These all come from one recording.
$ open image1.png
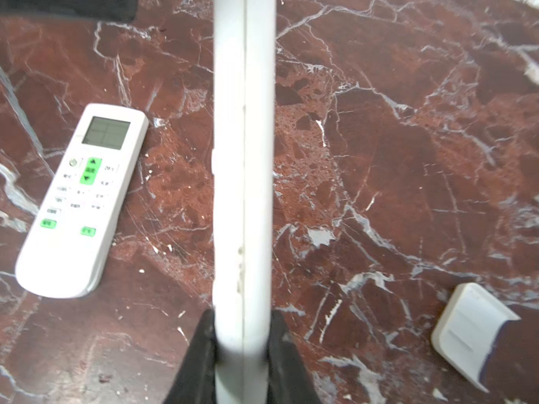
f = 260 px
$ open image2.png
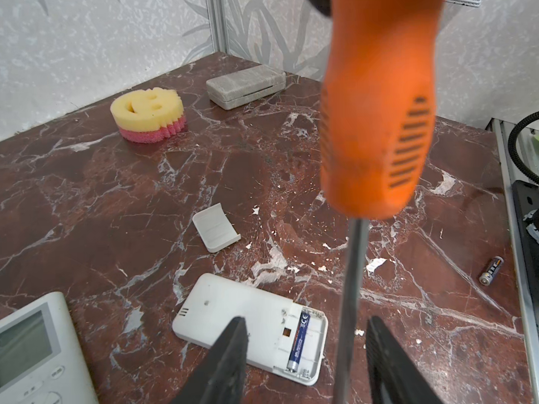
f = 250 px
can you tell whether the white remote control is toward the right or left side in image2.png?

left

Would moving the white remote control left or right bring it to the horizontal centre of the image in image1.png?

right

